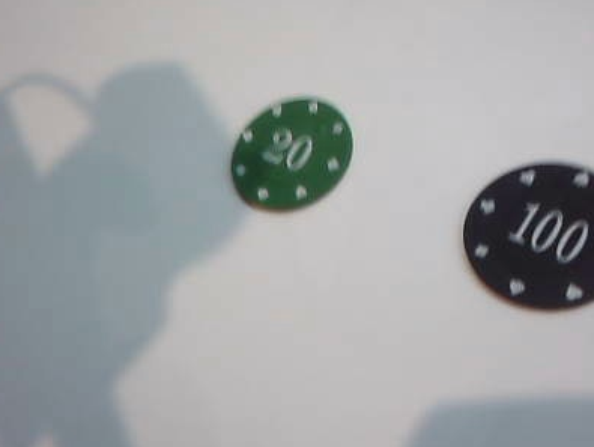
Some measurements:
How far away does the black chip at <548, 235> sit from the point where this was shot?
6.6 in
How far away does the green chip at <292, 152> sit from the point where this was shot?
8.1 in
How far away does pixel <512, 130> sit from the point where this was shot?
7.3 in
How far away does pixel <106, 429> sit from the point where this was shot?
7.4 in
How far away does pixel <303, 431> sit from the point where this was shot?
6.7 in
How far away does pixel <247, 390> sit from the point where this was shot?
7.0 in
